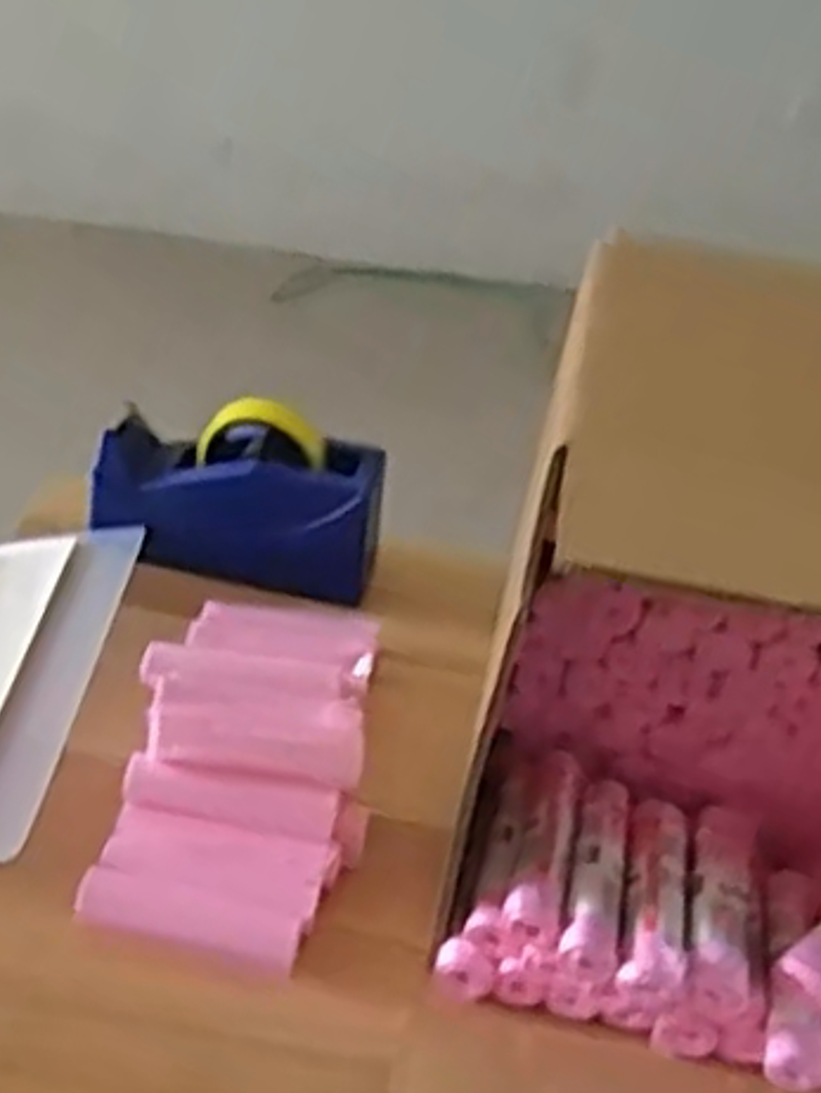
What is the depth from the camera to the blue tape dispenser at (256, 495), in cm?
99.6
